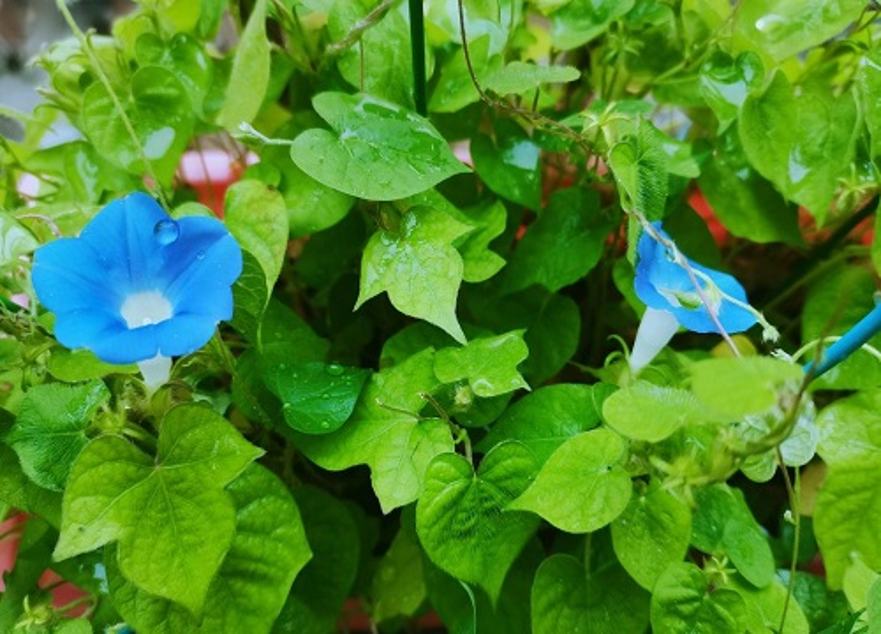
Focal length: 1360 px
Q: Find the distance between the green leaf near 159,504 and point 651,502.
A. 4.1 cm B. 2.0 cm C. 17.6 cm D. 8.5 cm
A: C.
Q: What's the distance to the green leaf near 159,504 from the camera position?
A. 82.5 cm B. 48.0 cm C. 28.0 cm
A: B.
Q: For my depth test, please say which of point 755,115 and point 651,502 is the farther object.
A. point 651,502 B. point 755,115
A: B.
